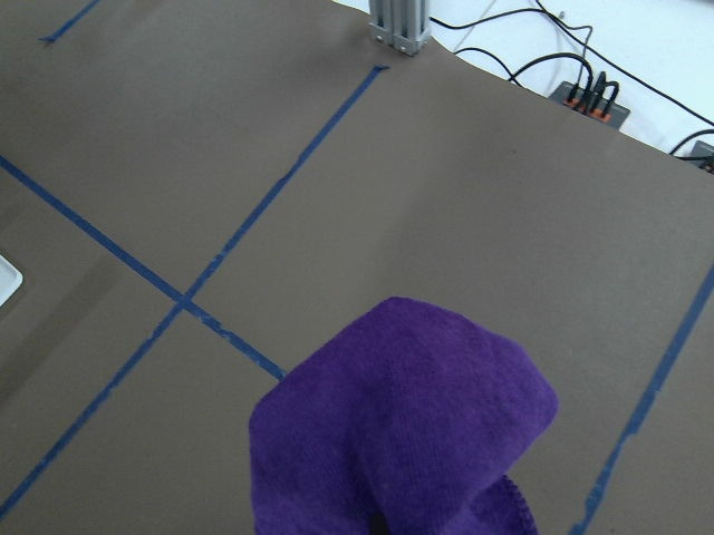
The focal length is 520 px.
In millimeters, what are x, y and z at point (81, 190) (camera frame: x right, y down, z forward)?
(-308, -84, 574)

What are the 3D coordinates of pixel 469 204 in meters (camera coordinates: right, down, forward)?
(0.111, -0.062, 0.519)

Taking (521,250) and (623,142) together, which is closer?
(521,250)

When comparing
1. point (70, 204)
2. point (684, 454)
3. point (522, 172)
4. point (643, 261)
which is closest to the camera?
point (684, 454)

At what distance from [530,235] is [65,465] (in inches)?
18.76

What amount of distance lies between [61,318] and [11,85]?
34.1 centimetres

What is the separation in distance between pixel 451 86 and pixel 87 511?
1.801ft

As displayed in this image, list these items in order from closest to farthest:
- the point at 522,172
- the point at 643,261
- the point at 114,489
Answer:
the point at 114,489, the point at 643,261, the point at 522,172

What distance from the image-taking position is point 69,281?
1.737ft

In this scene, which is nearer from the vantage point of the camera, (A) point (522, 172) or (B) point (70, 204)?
(A) point (522, 172)

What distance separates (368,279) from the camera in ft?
1.636

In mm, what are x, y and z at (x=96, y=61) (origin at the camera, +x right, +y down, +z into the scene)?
(-330, -257, 649)

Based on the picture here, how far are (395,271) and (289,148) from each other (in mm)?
188

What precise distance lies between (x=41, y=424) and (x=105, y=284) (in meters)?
0.141

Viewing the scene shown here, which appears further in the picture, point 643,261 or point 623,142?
point 623,142

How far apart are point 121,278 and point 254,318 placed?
0.494 feet

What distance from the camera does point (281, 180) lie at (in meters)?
0.553

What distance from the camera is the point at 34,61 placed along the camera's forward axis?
2.168 ft

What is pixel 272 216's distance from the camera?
0.536 m

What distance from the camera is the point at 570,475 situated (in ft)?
1.364

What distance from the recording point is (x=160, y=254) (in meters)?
0.532

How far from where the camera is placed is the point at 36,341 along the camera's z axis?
50.7 centimetres

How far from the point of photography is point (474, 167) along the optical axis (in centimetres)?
53.5
